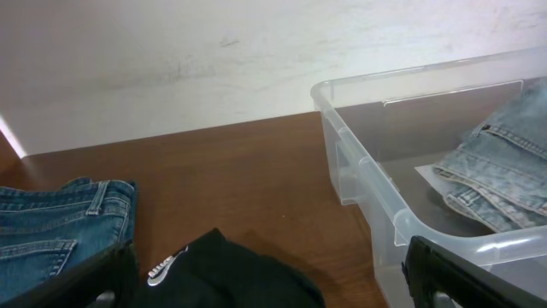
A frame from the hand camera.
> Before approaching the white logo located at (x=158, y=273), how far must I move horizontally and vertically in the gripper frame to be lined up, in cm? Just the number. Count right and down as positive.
[-9.8, 12.1]
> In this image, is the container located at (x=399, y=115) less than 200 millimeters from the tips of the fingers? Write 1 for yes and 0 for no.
0
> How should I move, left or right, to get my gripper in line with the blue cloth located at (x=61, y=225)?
left
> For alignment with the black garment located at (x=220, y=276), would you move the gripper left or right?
left
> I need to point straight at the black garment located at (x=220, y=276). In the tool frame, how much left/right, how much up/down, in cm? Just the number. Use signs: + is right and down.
[-4.5, 12.6]
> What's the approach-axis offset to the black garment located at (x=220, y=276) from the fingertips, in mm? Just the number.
97
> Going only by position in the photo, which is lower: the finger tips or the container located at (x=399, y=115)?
the finger tips
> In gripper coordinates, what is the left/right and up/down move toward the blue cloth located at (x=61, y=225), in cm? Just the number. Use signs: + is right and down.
[-25.5, 14.9]
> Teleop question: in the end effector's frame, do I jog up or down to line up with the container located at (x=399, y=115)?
down
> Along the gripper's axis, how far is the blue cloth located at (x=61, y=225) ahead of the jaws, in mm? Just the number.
187
